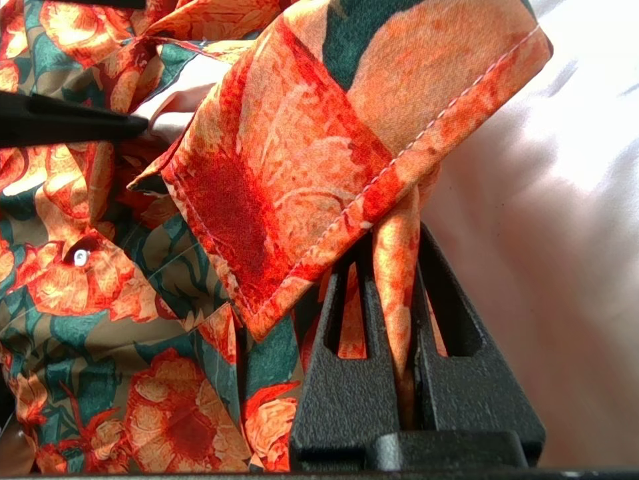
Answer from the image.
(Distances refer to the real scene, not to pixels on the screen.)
[INFO] direct distance the spot at (42, 236)–the spot at (574, 282): 380 mm
[INFO] the spot at (249, 95) distance to camera: 99 mm
[INFO] sensor-to-spot at (590, 306) distance: 189 mm
[INFO] distance camera to the spot at (278, 129): 97 mm
[INFO] the spot at (248, 235) camera distance: 116 mm
[INFO] the spot at (574, 282) distance to camera: 194 mm
[INFO] the spot at (42, 236) z-depth: 360 mm
